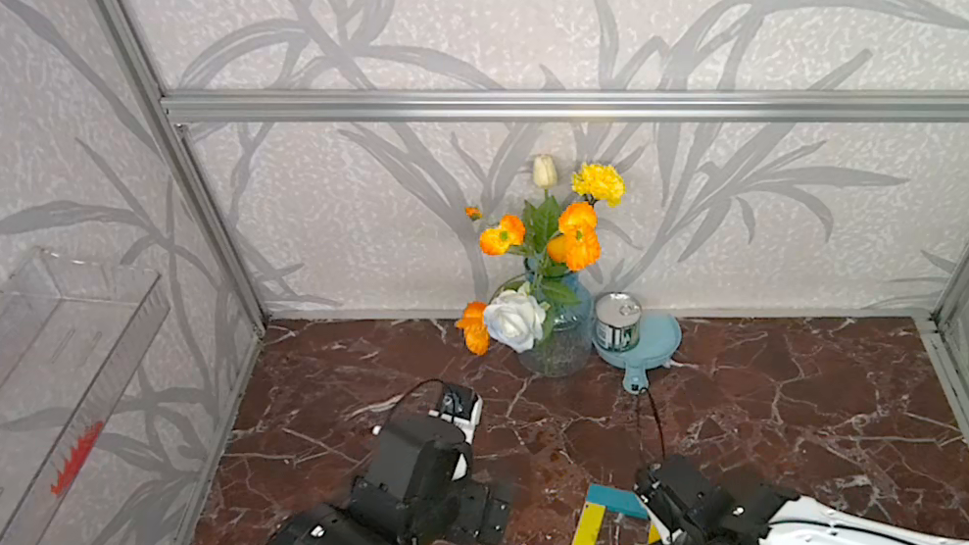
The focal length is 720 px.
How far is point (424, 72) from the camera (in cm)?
94.9
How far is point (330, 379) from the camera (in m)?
1.15
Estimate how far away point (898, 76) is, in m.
0.96
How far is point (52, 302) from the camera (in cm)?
79.5
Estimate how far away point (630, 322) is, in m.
1.15
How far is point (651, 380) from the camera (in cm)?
111.7
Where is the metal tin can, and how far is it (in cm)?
(619, 315), 116.3 cm
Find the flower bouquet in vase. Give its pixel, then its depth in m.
(544, 313), 0.848 m
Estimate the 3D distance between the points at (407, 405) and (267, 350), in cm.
27.3
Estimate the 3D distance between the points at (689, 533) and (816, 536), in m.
0.14
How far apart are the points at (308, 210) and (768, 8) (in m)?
0.71
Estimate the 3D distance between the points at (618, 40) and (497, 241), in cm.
32.1
